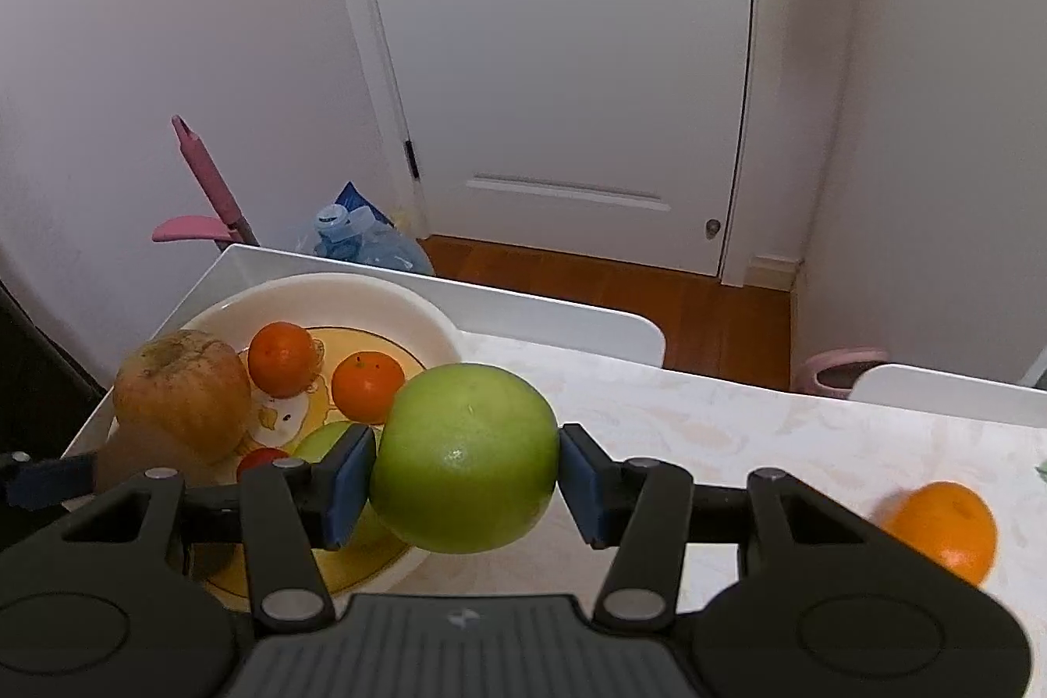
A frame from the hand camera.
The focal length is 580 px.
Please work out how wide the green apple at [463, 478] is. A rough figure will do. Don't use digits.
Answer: Four centimetres
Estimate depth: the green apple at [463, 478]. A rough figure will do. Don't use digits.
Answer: Twelve centimetres
